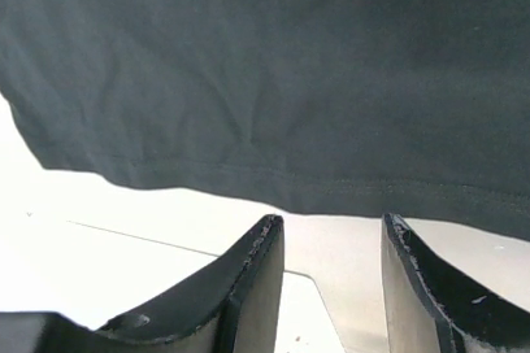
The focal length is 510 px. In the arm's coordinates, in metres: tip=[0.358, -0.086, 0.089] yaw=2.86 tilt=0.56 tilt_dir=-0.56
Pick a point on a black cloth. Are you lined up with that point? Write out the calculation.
Black cloth: at (474, 38)
Spot straight below the gripper: (414, 123)
Offset right in the image ≈ 0.015 m
Offset up in the image ≈ 0.038 m
Image right, in the arm's axes = (cos(yaw), sin(yaw)) = (cos(2.86), sin(2.86)) = (-0.961, 0.278)
Image up, in the arm's axes = (-sin(yaw), cos(yaw)) = (-0.278, -0.961)
Move = offset right × image right + offset up × image up = 0.015 × (-0.961, 0.278) + 0.038 × (-0.278, -0.961) = (-0.025, -0.032) m
New position = tip + move = (0.358, -0.086) + (-0.025, -0.032) = (0.333, -0.118) m
Length of the move = √((-0.025)² + (-0.032)²) = 0.041 m
Lined up (within 0.02 m)? 0.041 ≥ 0.02, so no
